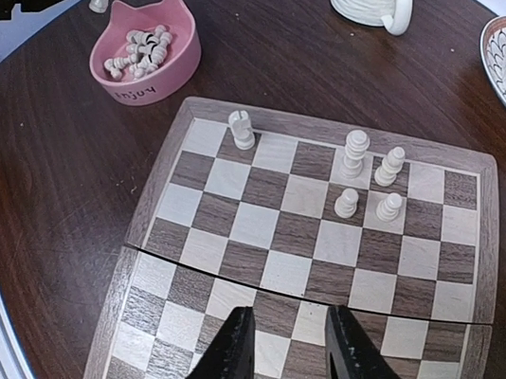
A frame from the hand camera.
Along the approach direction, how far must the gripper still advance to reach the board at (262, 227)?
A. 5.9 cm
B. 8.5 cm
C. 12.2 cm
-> C
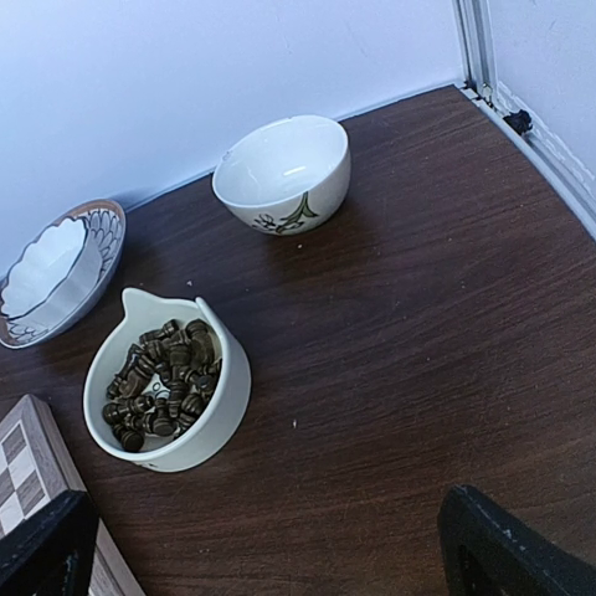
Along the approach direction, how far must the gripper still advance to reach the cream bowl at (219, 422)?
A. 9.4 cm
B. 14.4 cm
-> B
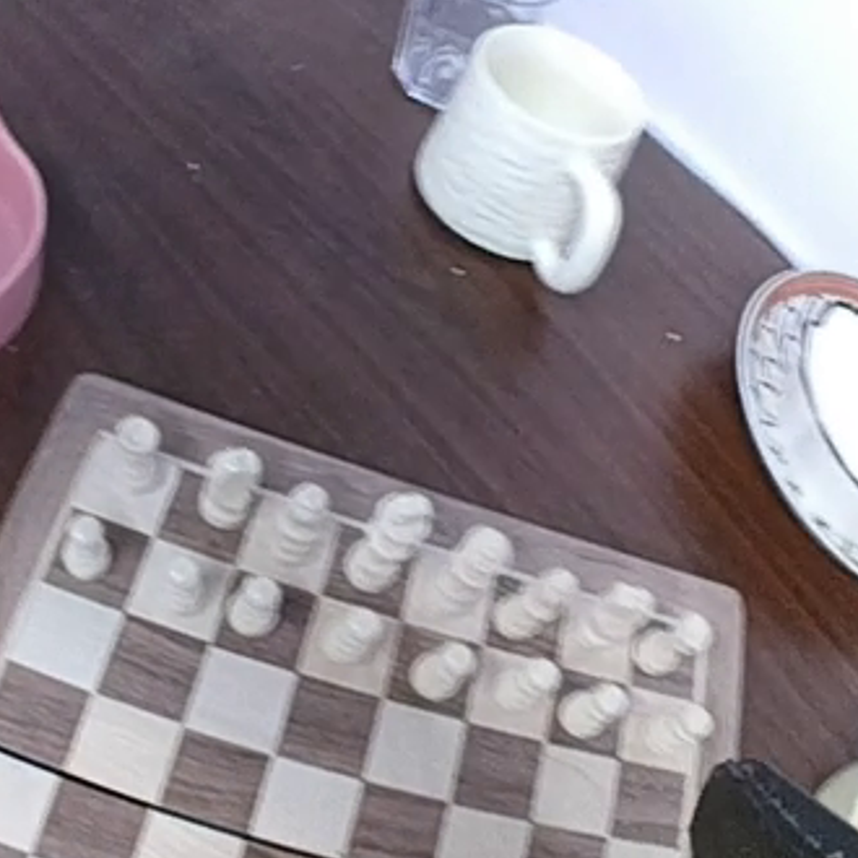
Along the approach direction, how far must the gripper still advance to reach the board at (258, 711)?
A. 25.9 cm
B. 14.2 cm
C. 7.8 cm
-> B
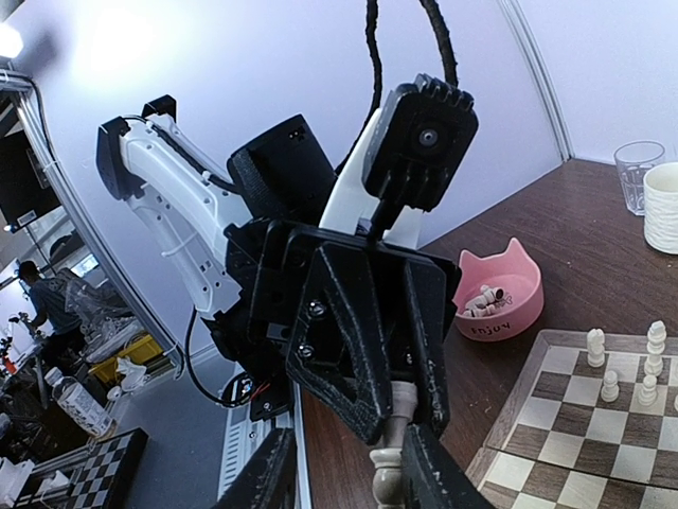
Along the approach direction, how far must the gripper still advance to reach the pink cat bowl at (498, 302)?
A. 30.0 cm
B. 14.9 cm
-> A
